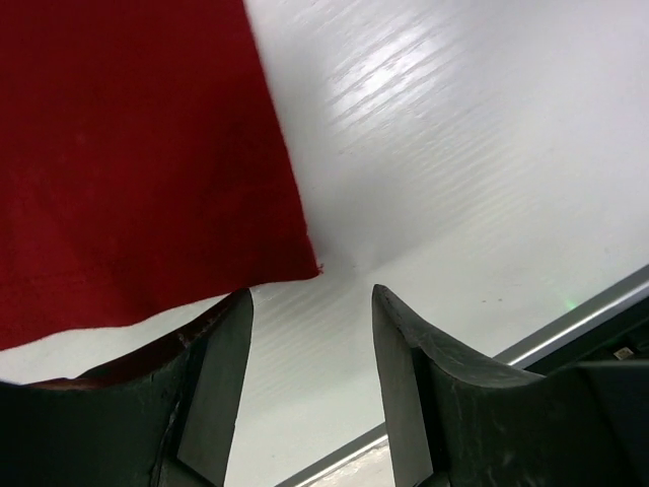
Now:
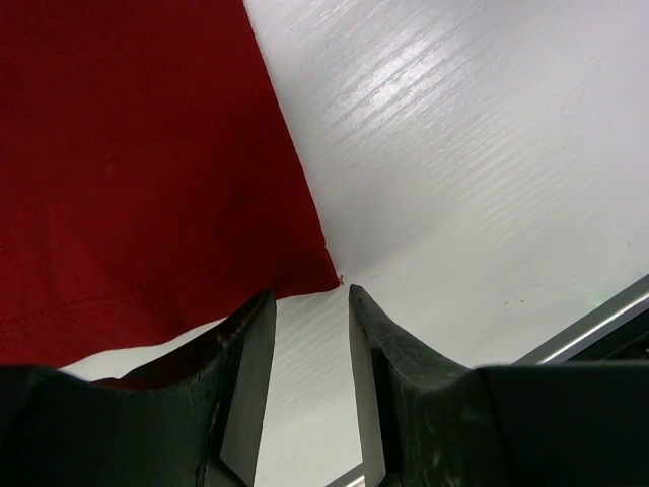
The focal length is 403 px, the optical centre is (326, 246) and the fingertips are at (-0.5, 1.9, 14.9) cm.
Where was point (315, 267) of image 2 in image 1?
[295, 254]
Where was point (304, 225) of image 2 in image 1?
[286, 211]
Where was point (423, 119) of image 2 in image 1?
[415, 108]
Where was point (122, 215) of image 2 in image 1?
[93, 188]
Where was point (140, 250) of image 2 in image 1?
[111, 226]
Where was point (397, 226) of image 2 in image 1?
[381, 217]
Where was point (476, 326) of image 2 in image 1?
[453, 322]
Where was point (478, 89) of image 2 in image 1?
[473, 81]
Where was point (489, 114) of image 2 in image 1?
[482, 107]
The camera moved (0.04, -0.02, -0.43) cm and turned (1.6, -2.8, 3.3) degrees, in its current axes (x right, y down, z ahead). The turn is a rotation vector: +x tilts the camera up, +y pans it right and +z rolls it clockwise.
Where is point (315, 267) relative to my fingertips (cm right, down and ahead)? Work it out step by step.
In image 1: (295, 254)
Lens distortion: small
Without the rotation = (295, 254) rotated by (-1.6, 2.8, -3.3) degrees = (316, 266)
Parallax in x = 316 - 315 = 1 px, too small to triangulate
Depth by eye ≈ 15.6 cm
Right of the camera = (x - centre x) × depth / focal length = (315 - 326) × 15.6 / 403 = -0.4 cm
Down from the camera = (y - centre y) × depth / focal length = (267 - 246) × 15.6 / 403 = 0.8 cm
Offset = (right, down, depth) - fingertips = (-0.4, 0.8, 15.6) - (-0.5, 1.9, 14.9) = (0.1, -1.1, 0.7) cm
Is that point where the fingertips would close? maybe
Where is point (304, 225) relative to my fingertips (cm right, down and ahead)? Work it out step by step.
In image 1: (286, 211)
Lens distortion: small
Without the rotation = (286, 211) rotated by (-1.6, 2.8, -3.3) degrees = (304, 224)
Parallax in y = 224 - 225 = -1 px, too small to triangulate
Depth by eye ≈ 14.7 cm
Right of the camera = (x - centre x) × depth / focal length = (304 - 326) × 14.7 / 403 = -0.8 cm
Down from the camera = (y - centre y) × depth / focal length = (225 - 246) × 14.7 / 403 = -0.8 cm
Offset = (right, down, depth) - fingertips = (-0.8, -0.8, 14.7) - (-0.5, 1.9, 14.9) = (-0.3, -2.7, -0.2) cm
Is that point where the fingertips would close? no
